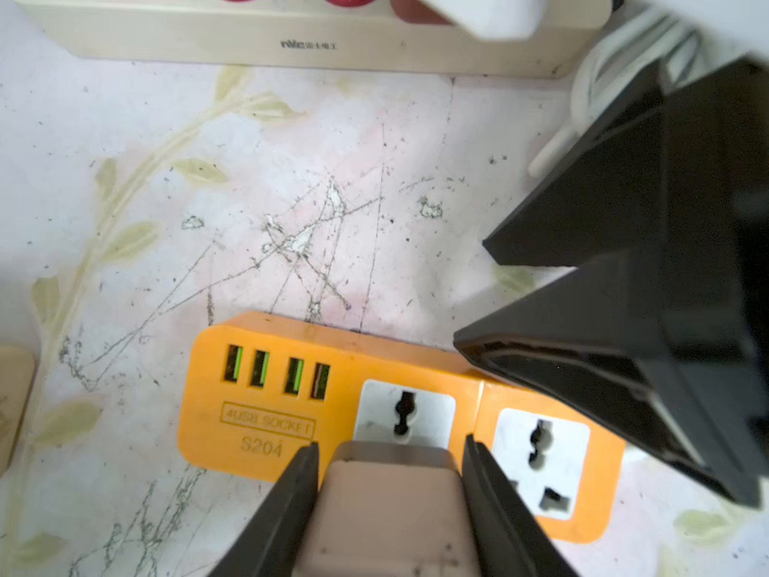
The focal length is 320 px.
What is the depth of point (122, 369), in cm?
14.5
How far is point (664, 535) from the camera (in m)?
0.15
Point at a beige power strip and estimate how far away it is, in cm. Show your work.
Pixel: (269, 32)
Edges: (52, 38), (593, 38)
Size in pixels = 593 − 52 = 541 px
Physical size ≈ 23.8 cm
Distance = focal length × physical size / size in pixels = 320 × 23.8 / 541 = 14.1 cm
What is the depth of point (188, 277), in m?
0.15
